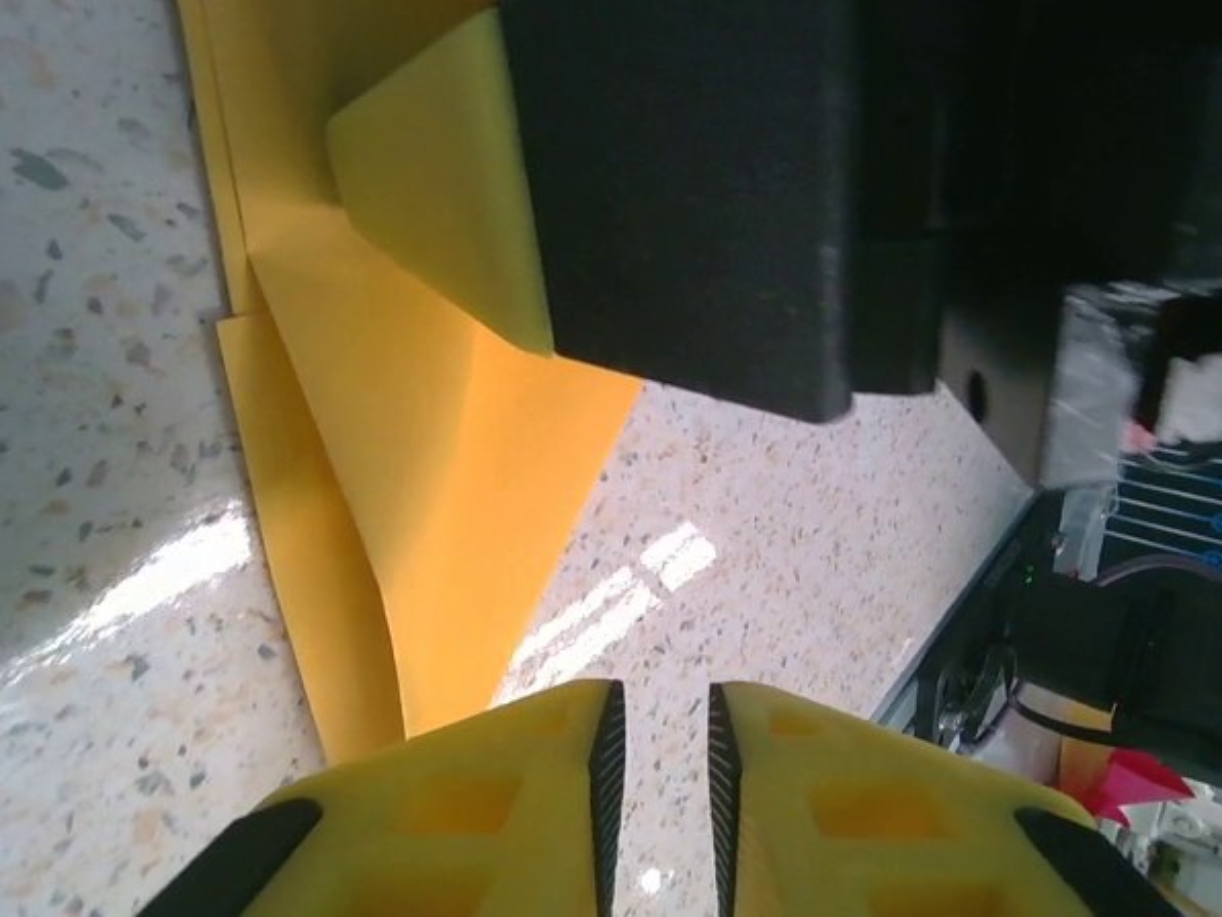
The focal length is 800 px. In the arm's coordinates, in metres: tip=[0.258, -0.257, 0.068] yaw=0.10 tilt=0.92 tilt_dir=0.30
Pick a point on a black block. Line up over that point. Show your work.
Black block: pixel (698, 161)
Where the gripper would land: (384, 569)
Gap right in the image ≈ 0.004 m
Gap up in the image ≈ 0.062 m
Image right, in the arm's axes = (cos(yaw), sin(yaw)) = (cos(0.10), sin(0.10)) = (0.995, 0.100)
Image up, in the arm's axes = (-sin(yaw), cos(yaw)) = (-0.100, 0.995)
Move = gap right · image right + gap up · image up = 0.004 · (0.995, 0.100) + 0.062 · (-0.100, 0.995) = (-0.002, 0.062) m
Target = tip + move = (0.258, -0.257) + (-0.002, 0.062) = (0.256, -0.195) m
Distance to move = √((-0.002)² + 0.062²) = 0.062 m
Lined up before the move (within 0.02 m)? 0.062 ≥ 0.02, so no
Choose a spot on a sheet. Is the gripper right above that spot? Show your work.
Sheet: pixel (433, 466)
Where the gripper would land: (384, 569)
Gap right in the image ≈ 0.011 m
Gap up in the image ≈ 0.015 m
Image right, in the arm's axes = (cos(yaw), sin(yaw)) = (cos(0.10), sin(0.10)) = (0.995, 0.100)
Image up, in the arm's axes = (-sin(yaw), cos(yaw)) = (-0.100, 0.995)
Move = gap right · image right + gap up · image up = 0.011 · (0.995, 0.100) + 0.015 · (-0.100, 0.995) = (0.009, 0.016) m
Target = tip + move = (0.258, -0.257) + (0.009, 0.016) = (0.267, -0.241) m
Distance to move = √(0.009² + 0.016²) = 0.018 m
Lined up (within 0.02 m)? 0.018 < 0.02, so yes
